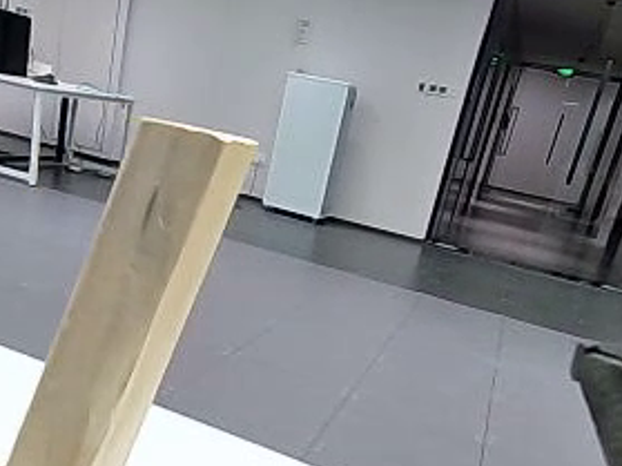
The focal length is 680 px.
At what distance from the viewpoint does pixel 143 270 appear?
0.403ft

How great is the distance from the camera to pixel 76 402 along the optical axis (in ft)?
0.409

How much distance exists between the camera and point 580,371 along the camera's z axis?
0.097 m

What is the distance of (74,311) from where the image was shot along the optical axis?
127 millimetres

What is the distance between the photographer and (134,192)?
124mm

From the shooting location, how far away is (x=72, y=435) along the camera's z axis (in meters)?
0.124
